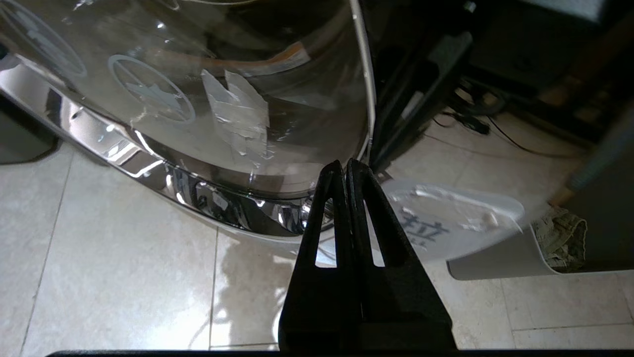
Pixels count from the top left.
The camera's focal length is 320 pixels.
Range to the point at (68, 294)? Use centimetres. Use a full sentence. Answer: The camera is separated from the point at (68, 294) by 65.6 cm.
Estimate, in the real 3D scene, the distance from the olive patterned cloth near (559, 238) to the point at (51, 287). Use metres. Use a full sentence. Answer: A straight line from the olive patterned cloth near (559, 238) to the point at (51, 287) would be 1.136 m long.
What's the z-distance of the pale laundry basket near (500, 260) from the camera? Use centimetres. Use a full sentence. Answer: The pale laundry basket near (500, 260) appears at a camera distance of 59.8 cm.
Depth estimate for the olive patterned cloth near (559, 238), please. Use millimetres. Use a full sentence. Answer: The camera sees the olive patterned cloth near (559, 238) at a depth of 779 mm.
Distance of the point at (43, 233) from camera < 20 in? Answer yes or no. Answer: No
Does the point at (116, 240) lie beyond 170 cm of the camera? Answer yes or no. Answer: No
